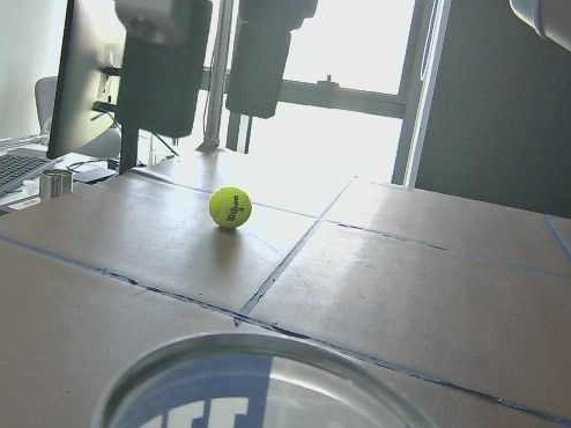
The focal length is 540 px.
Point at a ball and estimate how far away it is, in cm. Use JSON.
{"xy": [230, 207], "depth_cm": 81.9}
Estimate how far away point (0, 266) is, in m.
0.632
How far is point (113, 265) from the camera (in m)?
0.668
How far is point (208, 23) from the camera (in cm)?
19.7
